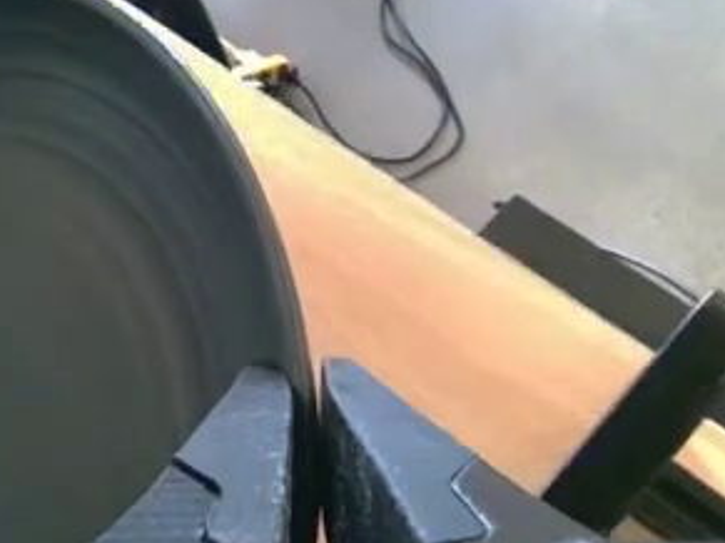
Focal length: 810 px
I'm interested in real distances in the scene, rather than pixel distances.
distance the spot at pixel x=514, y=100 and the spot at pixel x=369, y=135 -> 25 centimetres
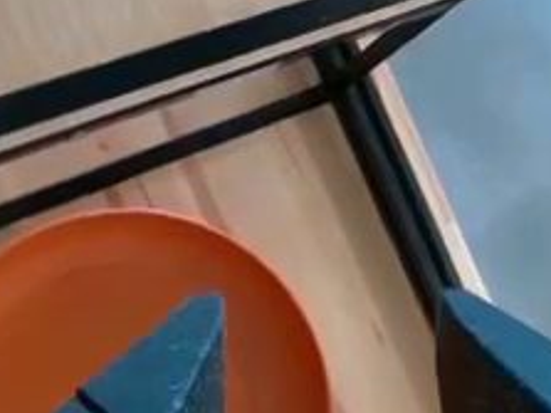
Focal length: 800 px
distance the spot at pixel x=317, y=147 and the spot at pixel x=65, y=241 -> 15 centimetres
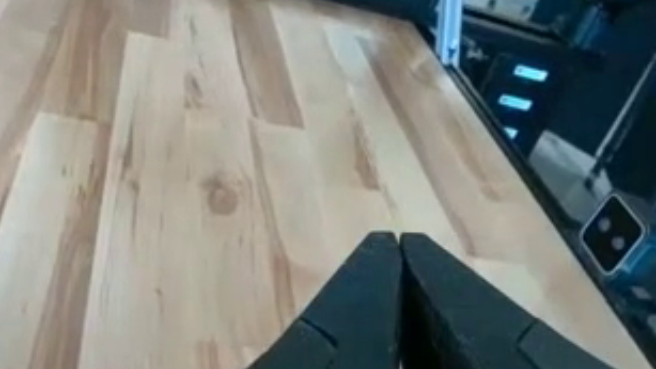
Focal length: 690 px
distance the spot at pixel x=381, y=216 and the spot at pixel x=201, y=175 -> 12 centimetres
